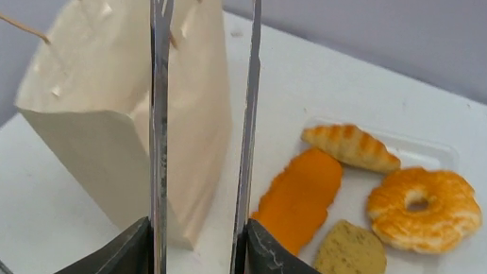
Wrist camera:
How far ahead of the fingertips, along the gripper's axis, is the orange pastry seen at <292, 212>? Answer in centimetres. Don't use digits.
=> Twenty-two centimetres
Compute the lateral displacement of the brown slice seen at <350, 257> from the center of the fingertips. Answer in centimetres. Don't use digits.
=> Right by nineteen centimetres
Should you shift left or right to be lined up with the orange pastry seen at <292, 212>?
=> Right
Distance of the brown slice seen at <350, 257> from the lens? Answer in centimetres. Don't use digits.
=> Fifty-one centimetres
